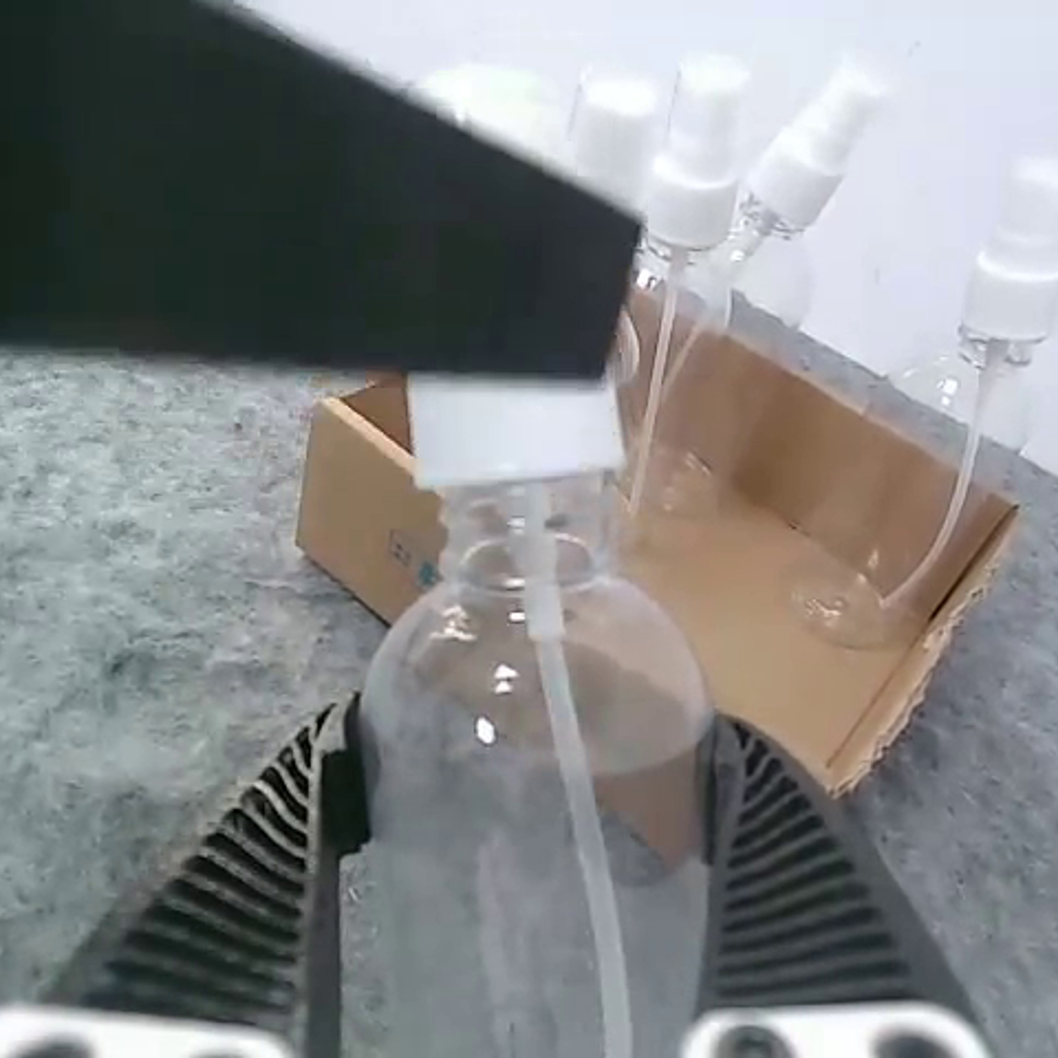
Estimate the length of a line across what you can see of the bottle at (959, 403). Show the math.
Physical size ≈ 4.4 cm
Edge pixels: (898, 370), (1028, 441)
Size in the image = √((1028 − 898)² + (441 − 370)²) = 148 px
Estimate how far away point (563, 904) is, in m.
0.121
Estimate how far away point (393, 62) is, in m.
0.543
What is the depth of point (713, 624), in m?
0.310
